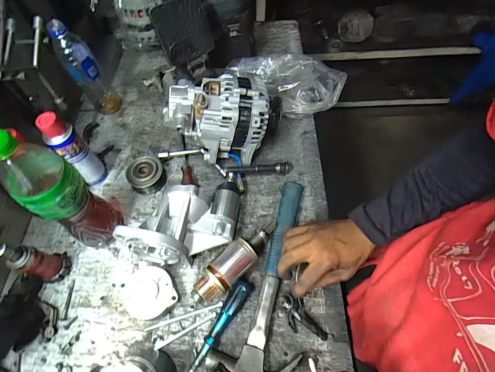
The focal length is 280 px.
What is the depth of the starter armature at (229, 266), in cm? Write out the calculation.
Edges: (274, 221), (196, 301)
Actual size ~ 18.6 cm
Size in the image = sqrt((274 - 196)**2 + (301 - 221)**2) = 112 px
Depth = focal length * actual size / size in the image = 280 * 18.6 / 112 = 46.5 cm
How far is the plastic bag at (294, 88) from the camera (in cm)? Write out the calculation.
Edges: (233, 60), (331, 107)
Actual size ~ 25.1 cm
Size in the image = sqrt((331 - 233)**2 + (107 - 60)**2) = 109 px
Depth = focal length * actual size / size in the image = 280 * 25.1 / 109 = 64.5 cm
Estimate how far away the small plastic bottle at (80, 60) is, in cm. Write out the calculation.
Edges: (49, 21), (118, 111)
Actual size ~ 24.2 cm
Size in the image = sqrt((118 - 49)**2 + (111 - 21)**2) = 113 px
Depth = focal length * actual size / size in the image = 280 * 24.2 / 113 = 60.0 cm
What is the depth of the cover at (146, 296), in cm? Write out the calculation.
Edges: (121, 293), (178, 294)
Actual size ~ 9.3 cm
Size in the image = sqrt((178 - 121)**2 + (294 - 293)**2) = 57 px
Depth = focal length * actual size / size in the image = 280 * 9.3 / 57 = 45.7 cm
